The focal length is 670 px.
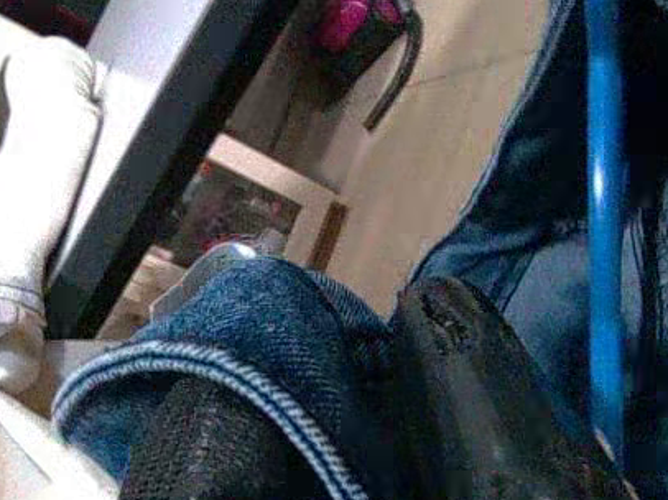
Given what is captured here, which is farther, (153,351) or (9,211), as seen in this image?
(9,211)

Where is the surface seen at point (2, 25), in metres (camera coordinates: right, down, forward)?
(-0.597, -0.405, 1.165)

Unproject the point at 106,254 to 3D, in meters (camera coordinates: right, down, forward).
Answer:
(-0.090, 0.002, 0.257)

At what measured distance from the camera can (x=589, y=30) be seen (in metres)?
0.095

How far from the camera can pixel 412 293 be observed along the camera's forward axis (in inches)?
3.53

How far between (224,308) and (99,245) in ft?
0.629

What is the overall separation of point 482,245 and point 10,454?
0.179 m

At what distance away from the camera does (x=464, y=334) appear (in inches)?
2.96

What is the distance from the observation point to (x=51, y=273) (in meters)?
0.269

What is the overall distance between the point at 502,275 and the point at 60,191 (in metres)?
0.224

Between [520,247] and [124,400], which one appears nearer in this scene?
[124,400]

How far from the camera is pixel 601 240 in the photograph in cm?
9.6

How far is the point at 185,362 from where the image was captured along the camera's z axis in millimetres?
71

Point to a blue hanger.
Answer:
(601, 162)

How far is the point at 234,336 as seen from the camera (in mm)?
75

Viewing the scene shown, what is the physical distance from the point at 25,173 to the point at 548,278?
0.267m

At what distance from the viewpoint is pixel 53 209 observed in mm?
296

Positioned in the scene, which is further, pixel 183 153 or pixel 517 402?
pixel 183 153
